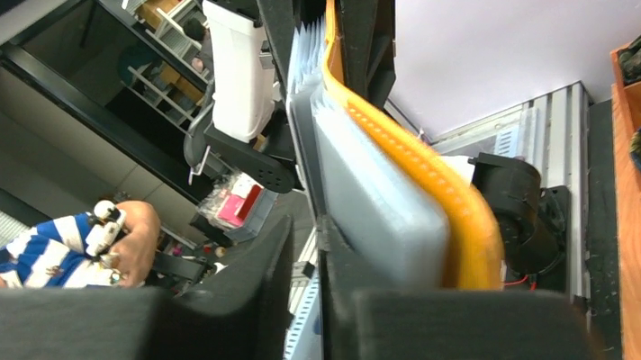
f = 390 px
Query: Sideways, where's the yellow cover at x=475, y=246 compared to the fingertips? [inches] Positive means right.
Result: +1.4
